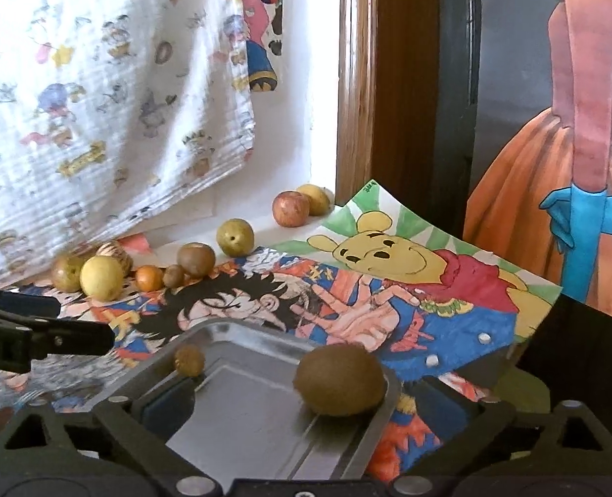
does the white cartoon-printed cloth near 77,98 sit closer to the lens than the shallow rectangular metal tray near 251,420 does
no
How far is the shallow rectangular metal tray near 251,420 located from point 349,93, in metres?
Measured point to point, the shallow rectangular metal tray near 251,420 and point 349,93 are 0.543 m apart.
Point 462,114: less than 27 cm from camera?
no
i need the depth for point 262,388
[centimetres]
Point 262,388 is at a depth of 28.2 cm.
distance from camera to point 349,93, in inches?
Point 349,93 lies at roughly 23.7 in from the camera.
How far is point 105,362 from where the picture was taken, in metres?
From the viewpoint of this photo, point 105,362 is 0.298 m away.
